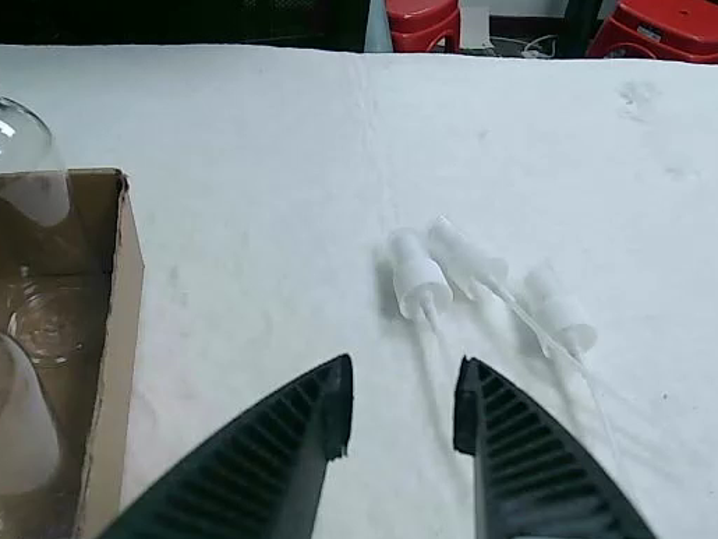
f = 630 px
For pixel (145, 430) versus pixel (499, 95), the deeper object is pixel (499, 95).
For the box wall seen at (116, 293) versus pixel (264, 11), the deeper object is pixel (264, 11).
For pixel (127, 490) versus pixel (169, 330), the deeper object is pixel (169, 330).
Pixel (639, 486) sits 257 millimeters from the camera.
